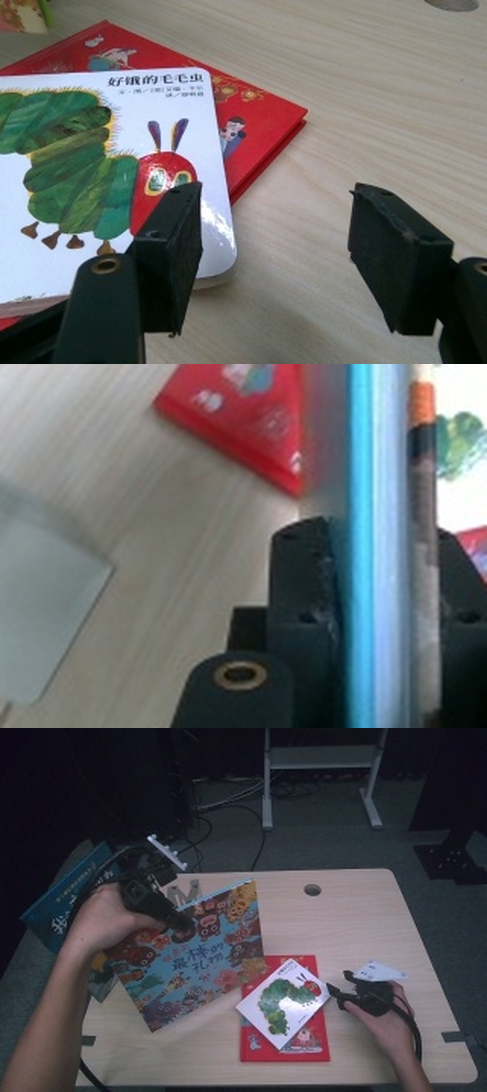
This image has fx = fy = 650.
### how far away is the spot at [375, 365] from the camera in this shot
In cm, please. Just the number.
7.7

### For this image, is the spot at [407, 481] less than 20 centimetres away from the camera?
yes

### What's the z-distance of the spot at [380, 380] from the camera? In cm, please. Just the number.
7.6

### Which one is closer to the lens, the spot at [470, 424] or the spot at [398, 368], in this image?
spot at [398, 368]

